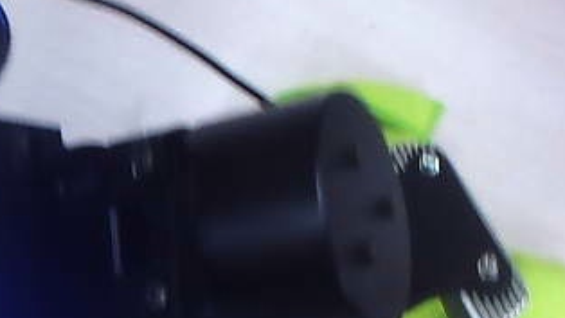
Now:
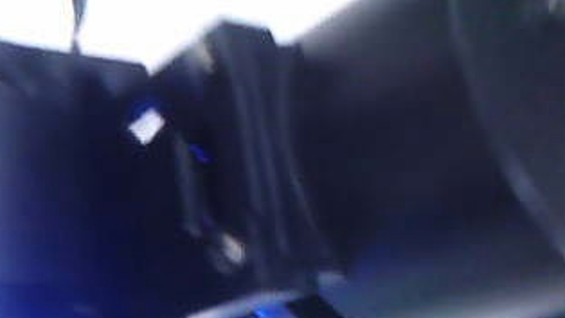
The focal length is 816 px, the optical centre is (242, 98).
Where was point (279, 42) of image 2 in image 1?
moved
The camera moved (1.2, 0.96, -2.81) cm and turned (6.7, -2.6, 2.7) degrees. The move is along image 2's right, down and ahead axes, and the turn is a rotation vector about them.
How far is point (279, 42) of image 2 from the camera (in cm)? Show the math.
Same point in image 1: it moved, so can't triangulate
Depth ≈ 12.3 cm
